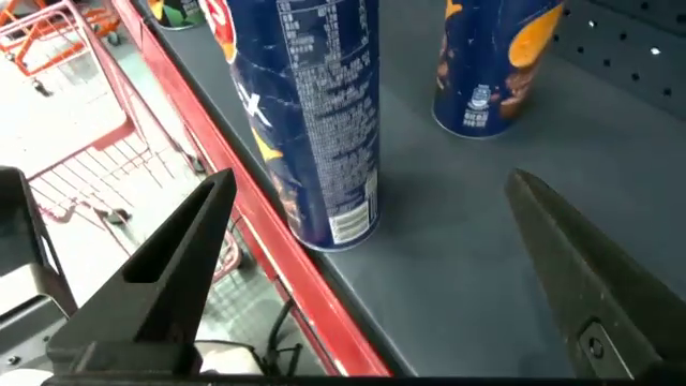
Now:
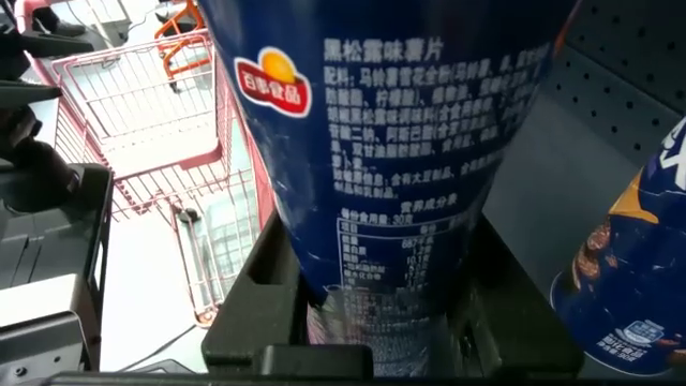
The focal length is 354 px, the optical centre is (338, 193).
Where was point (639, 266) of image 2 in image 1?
[463, 46]
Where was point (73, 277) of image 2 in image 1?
[27, 267]
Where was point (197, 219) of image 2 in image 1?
[129, 216]
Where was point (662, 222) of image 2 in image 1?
[464, 6]
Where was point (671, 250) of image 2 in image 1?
[472, 24]
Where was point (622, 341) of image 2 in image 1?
[473, 111]
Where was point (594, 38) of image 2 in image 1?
out of view
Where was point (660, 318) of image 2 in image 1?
[485, 79]
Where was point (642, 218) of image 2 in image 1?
[454, 11]
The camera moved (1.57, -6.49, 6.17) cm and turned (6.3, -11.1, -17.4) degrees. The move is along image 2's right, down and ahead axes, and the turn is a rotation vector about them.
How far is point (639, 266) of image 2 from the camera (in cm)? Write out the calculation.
Match in image 1: (463, 46)
Lens distortion: small
Without the rotation = (463, 46) rotated by (-6.3, 11.1, 17.4) degrees = (577, 134)
Parallax in y = 134 − 266 = -132 px
Pixels from centre = 134 − 193 = -59 px
Depth = (focal length × move down − pixels from centre × move ahead) / parallax = (354 × (-6.49) − (-59) × 6.17) / (-132) = (-2297.46 − (-364.03)) / (-132) = -1933.43 / (-132) = 14.6 cm
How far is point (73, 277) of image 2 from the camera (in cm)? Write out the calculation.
Match in image 1: (27, 267)
Lens distortion: small
Without the rotation = (27, 267) rotated by (-6.3, 11.1, 17.4) degrees = (116, 219)
Parallax in y = 219 − 277 = -58 px
Pixels from centre = 219 − 193 = 26 px
Depth = (focal length × move down − pixels from centre × move ahead) / parallax = (354 × (-6.49) − 26 × 6.17) / (-58) = (-2297.46 − 160.42) / (-58) = -2457.88 / (-58) = 42.4 cm
